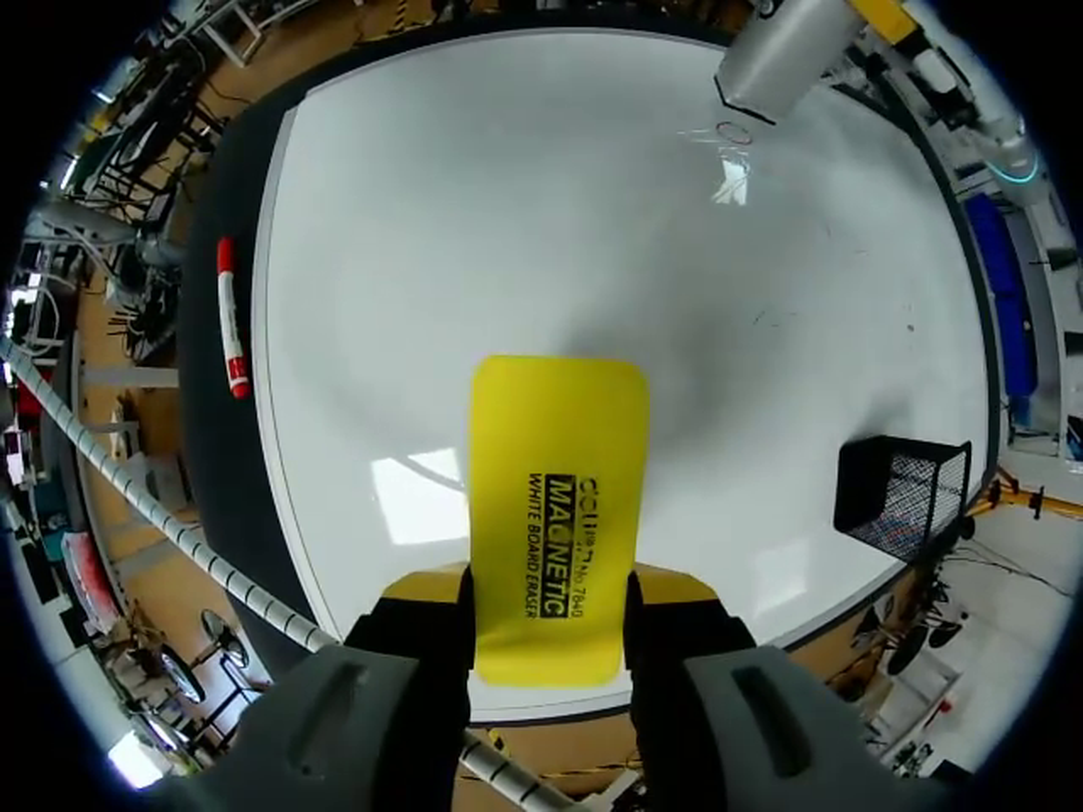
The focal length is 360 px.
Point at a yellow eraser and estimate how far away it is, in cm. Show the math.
Location: (559, 423)
Edge pixels: (470, 519), (636, 525)
Apparent span = √((636 - 470)² + (525 - 519)²) = 166 px
True span ≈ 4.7 cm
Depth = focal length · true span / apparent span = 360 · 4.7 / 166 = 10.2 cm
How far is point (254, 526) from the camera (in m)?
0.193
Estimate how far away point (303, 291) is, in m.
0.188
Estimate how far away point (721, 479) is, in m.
0.201
